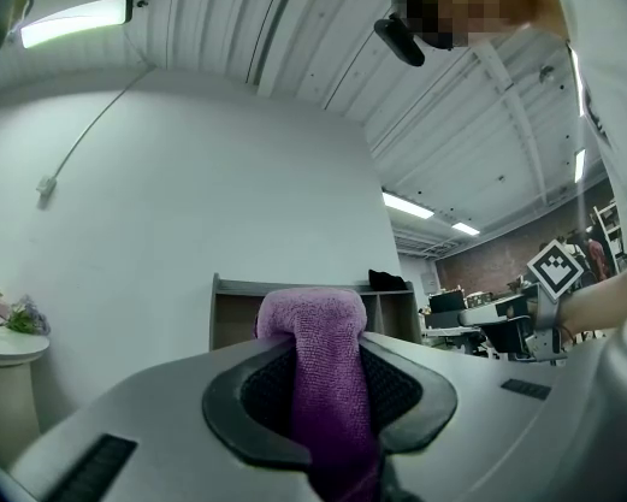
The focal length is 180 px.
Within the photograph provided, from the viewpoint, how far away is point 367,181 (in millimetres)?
1230

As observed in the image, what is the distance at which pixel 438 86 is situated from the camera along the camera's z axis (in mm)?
994

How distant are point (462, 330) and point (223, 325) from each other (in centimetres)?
310.5

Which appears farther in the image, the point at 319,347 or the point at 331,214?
the point at 331,214

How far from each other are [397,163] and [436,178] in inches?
29.10

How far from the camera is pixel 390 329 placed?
0.84 metres

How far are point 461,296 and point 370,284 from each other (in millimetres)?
2323

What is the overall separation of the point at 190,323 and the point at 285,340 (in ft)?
2.14

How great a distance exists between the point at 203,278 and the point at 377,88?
186.2 cm

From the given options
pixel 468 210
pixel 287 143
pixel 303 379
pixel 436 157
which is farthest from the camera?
pixel 468 210

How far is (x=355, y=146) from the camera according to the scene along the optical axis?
1.34 meters

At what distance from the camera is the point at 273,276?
73.8 centimetres

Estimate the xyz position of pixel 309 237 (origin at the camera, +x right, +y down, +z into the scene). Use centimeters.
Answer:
(-1.8, -6.3, 86.9)

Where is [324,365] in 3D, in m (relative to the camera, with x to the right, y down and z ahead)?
(0.005, 0.065, 0.093)

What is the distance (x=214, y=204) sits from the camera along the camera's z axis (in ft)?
2.40

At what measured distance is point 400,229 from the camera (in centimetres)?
360.9

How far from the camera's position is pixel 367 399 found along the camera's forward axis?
89mm

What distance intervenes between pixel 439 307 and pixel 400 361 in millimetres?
3320

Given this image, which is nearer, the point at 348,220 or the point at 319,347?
the point at 319,347

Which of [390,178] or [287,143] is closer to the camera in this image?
[287,143]

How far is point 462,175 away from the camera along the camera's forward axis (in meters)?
1.97

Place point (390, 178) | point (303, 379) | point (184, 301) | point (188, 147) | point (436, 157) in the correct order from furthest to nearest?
point (390, 178) → point (436, 157) → point (188, 147) → point (184, 301) → point (303, 379)

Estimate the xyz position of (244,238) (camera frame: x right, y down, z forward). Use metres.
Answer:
(-0.288, -0.049, 0.742)
